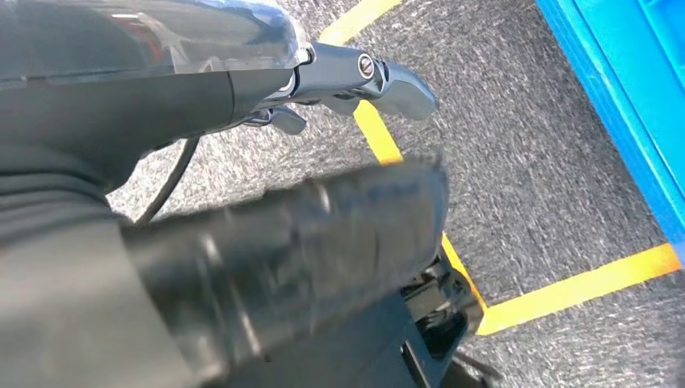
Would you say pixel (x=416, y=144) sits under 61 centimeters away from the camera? yes
